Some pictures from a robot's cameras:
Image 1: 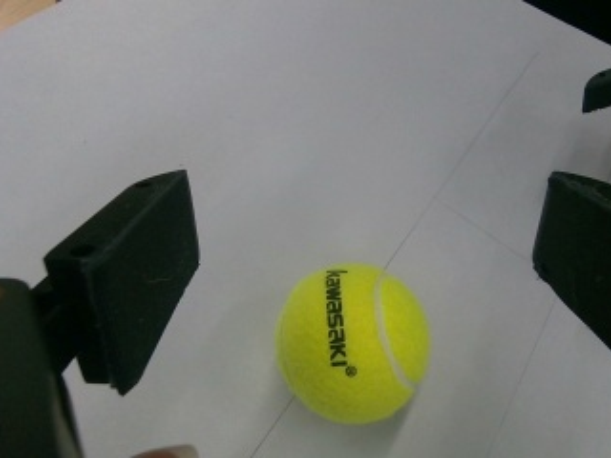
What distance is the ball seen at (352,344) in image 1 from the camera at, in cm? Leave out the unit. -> 15.1
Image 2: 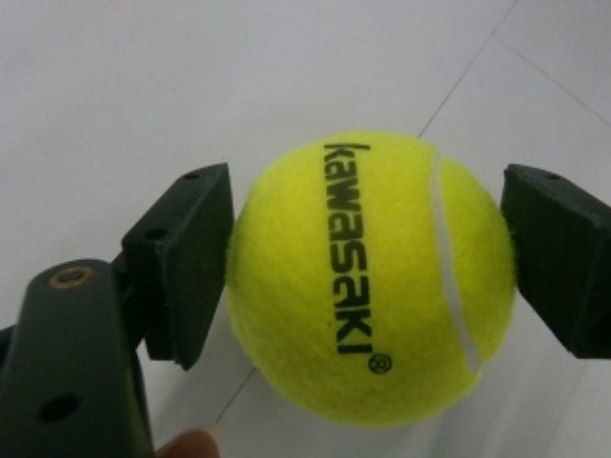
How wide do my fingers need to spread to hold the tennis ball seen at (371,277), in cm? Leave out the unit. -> 5.3
